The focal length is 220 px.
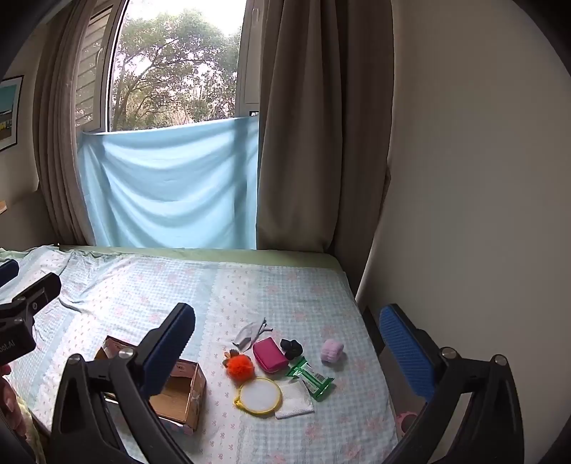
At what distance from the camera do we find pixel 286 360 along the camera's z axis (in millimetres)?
537

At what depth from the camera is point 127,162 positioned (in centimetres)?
96.0

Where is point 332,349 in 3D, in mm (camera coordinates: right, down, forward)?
(134, 303, 561)

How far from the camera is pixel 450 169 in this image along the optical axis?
45.1 centimetres

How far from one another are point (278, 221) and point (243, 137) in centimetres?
45.8

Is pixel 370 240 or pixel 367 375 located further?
pixel 370 240

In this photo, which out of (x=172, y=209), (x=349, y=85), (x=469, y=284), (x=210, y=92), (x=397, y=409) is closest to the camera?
(x=469, y=284)

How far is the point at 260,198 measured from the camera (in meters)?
0.959

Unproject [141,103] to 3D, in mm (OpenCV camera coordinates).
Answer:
(-801, -777, 836)

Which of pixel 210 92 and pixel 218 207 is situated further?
pixel 218 207

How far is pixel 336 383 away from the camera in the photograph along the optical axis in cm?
50.7

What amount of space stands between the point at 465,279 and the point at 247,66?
1187 mm

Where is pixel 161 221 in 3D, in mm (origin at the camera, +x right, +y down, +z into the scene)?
(-742, -130, 1159)

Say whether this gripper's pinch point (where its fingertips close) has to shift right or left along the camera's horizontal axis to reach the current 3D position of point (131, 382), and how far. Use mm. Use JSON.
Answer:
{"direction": "left", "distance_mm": 53}

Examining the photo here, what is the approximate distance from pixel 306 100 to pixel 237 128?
43.9 centimetres

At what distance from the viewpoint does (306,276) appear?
35.86 inches

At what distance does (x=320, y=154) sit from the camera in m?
0.768

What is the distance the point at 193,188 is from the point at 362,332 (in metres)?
1.056

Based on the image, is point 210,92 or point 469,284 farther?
point 210,92

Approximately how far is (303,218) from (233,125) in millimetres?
579

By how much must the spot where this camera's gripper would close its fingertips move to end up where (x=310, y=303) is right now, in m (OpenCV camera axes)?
(0.091, 0.186, 0.649)

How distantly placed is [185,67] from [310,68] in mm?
712

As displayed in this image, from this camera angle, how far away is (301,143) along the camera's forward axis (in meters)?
0.770

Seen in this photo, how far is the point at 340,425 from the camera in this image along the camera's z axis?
1.293 feet

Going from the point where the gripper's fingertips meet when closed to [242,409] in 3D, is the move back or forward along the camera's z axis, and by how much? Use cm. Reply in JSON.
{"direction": "forward", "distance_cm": 29.9}

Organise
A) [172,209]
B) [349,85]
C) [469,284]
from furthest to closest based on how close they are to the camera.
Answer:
[172,209]
[349,85]
[469,284]

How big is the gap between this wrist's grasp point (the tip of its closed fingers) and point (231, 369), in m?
0.484
